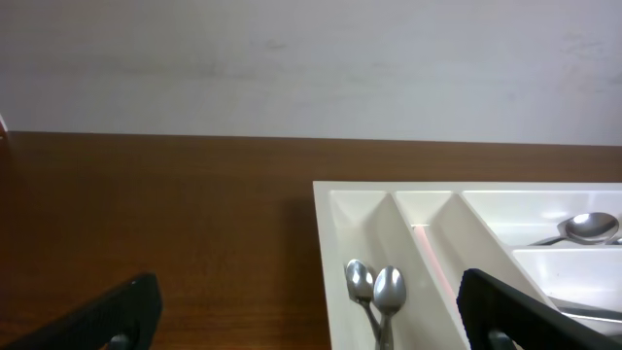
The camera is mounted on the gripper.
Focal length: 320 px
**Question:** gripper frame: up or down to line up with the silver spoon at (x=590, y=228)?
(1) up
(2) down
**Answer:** 2

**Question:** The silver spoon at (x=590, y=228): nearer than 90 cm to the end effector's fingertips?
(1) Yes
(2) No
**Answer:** 1

